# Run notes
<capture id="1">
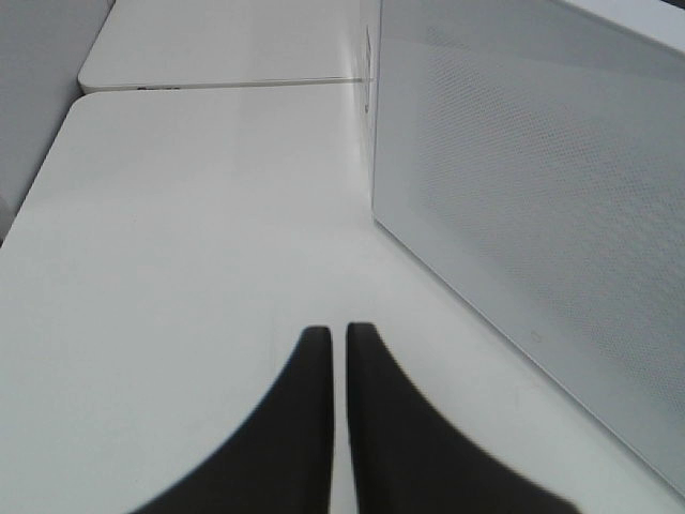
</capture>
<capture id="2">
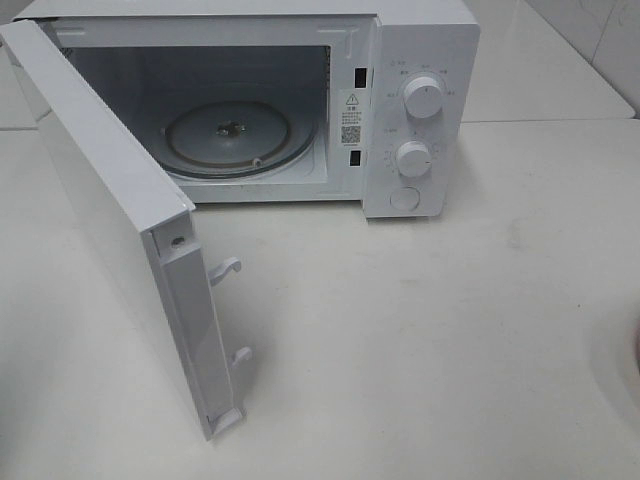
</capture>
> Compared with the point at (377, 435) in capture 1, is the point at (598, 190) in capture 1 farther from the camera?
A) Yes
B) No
A
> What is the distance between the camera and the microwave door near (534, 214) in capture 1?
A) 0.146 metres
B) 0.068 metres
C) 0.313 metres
C
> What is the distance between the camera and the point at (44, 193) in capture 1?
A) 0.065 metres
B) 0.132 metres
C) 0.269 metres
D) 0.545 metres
D
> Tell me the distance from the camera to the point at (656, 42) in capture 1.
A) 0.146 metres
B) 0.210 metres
B
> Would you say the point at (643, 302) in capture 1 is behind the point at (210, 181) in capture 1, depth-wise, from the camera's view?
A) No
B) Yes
A
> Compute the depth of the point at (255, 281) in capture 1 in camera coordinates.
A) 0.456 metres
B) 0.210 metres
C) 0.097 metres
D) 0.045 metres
A
